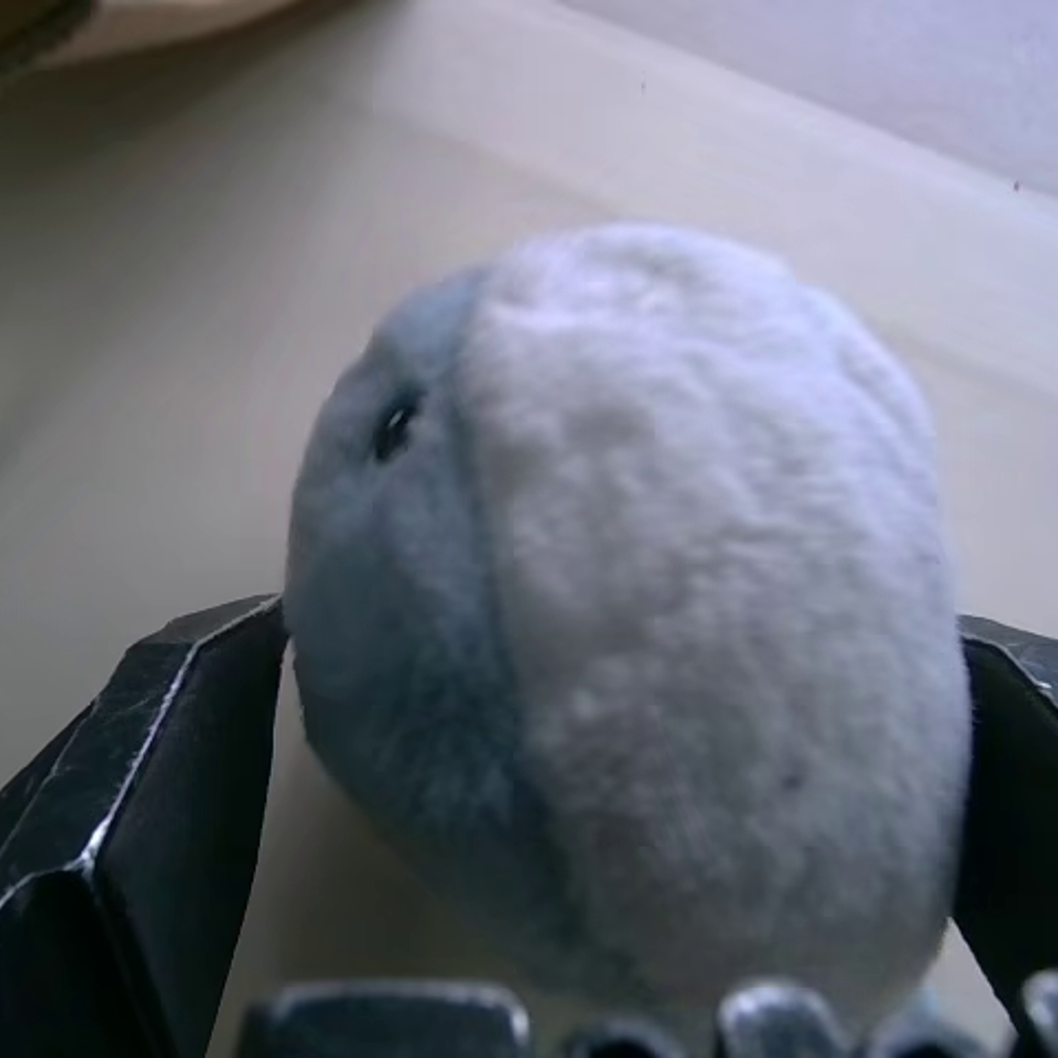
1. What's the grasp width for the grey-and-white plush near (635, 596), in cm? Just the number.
5.9
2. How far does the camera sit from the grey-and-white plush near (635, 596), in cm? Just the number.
6.4
